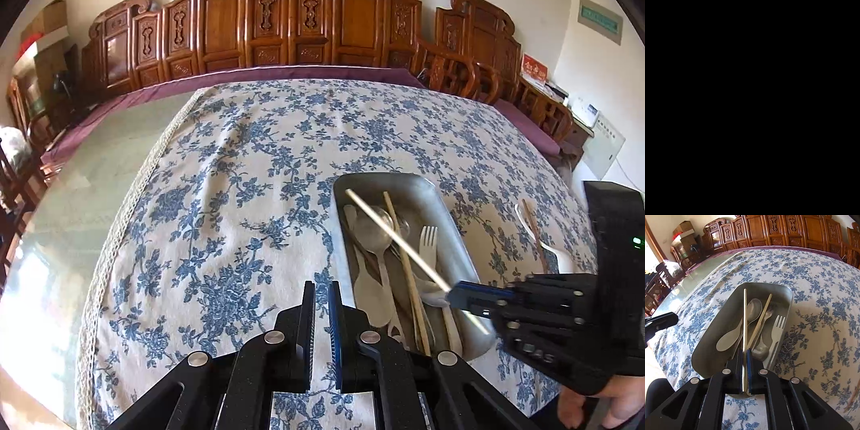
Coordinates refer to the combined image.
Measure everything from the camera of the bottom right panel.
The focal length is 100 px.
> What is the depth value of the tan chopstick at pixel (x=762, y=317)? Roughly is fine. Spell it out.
nineteen centimetres
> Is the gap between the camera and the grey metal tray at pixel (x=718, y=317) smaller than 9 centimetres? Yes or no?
no
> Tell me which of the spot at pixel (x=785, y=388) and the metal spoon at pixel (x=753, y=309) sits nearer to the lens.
the spot at pixel (x=785, y=388)
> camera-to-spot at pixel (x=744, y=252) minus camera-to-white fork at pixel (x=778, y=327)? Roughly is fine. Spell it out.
thirty-eight centimetres
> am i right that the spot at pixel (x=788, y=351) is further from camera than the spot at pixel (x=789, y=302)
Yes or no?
no
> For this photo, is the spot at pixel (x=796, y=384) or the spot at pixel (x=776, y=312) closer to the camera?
the spot at pixel (x=796, y=384)
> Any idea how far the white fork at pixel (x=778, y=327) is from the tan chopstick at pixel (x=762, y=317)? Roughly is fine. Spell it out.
four centimetres
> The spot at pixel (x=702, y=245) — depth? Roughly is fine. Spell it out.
one hundred thirty-one centimetres
